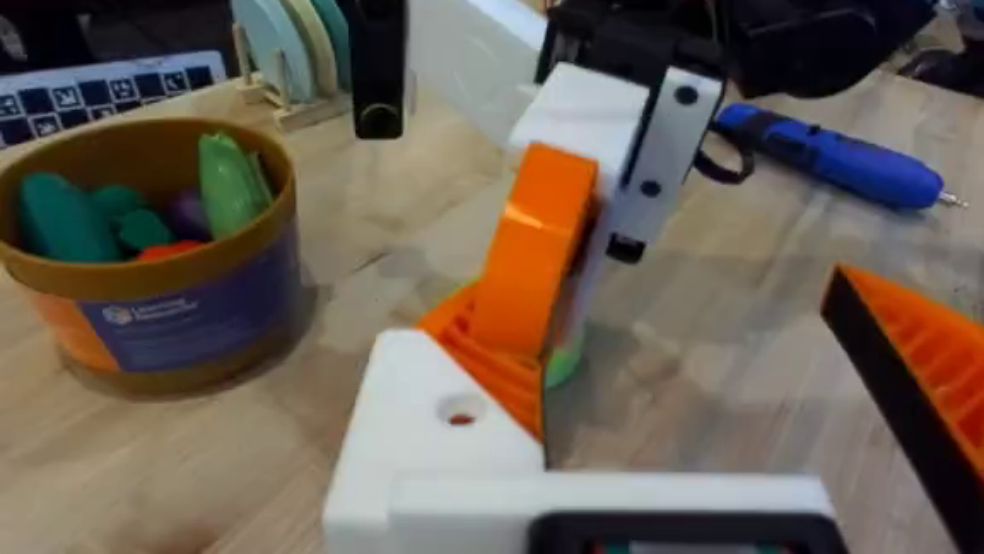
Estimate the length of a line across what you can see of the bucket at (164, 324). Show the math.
Actual size: about 15.5 cm
Edge pixels: (141, 122), (158, 393)
Size in the image = sqrt((158 - 141)^2 + (393 - 122)^2) = 272 px
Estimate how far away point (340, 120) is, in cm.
58.7
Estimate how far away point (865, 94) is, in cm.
78.1
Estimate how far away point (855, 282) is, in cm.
15.2
